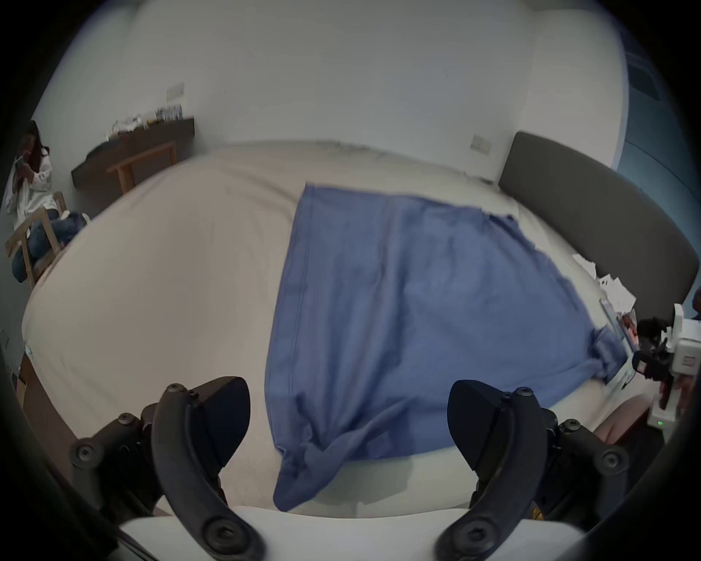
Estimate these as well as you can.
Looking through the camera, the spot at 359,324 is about 21 cm away.
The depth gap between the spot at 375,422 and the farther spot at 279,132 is 90 cm.
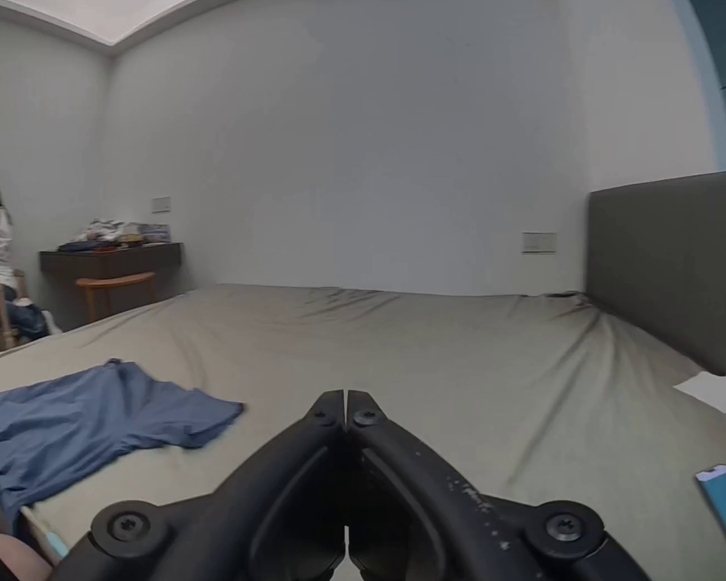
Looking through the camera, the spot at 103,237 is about 151 cm away.
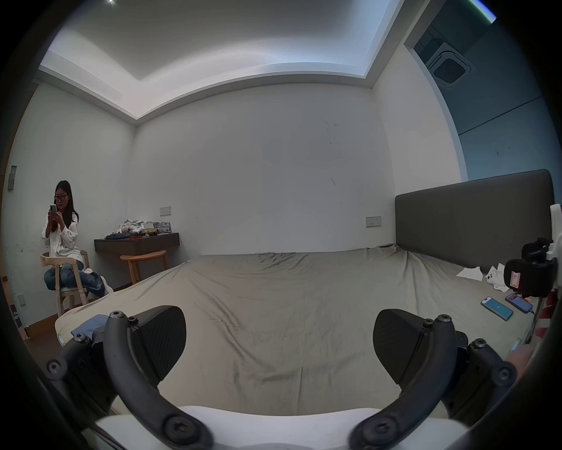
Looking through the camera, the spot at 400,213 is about 130 cm away.
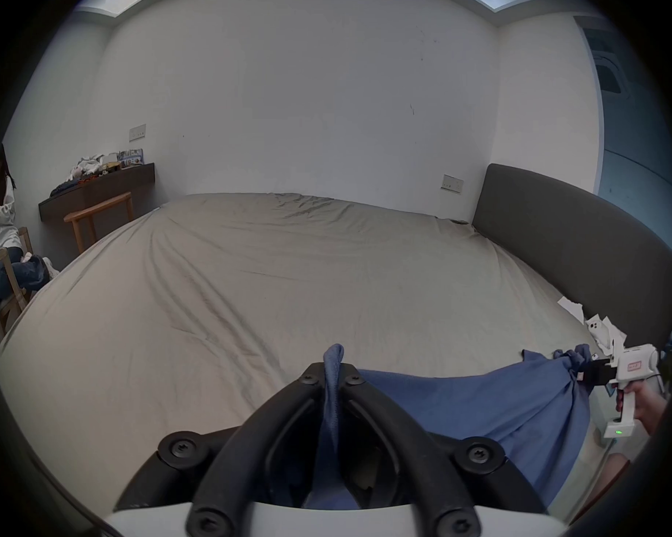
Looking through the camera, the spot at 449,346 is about 31 cm away.
